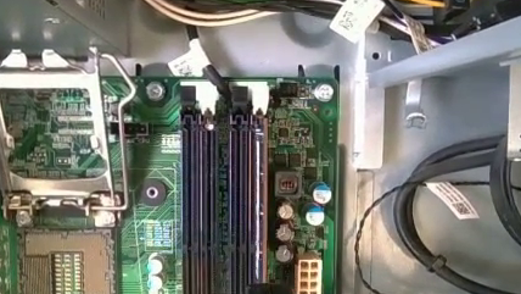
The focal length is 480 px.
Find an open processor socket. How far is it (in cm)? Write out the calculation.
Position in the image: (65, 273)
Edge pixels: (21, 276), (115, 276)
Span in the image = 115 - 21 = 94 px
Real span ≈ 4.1 cm
Depth = focal length * real span / span in the image = 480 * 4.1 / 94 = 20.9 cm
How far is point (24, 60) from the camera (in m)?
0.176
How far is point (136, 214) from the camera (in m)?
0.209
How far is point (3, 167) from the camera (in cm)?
19.4
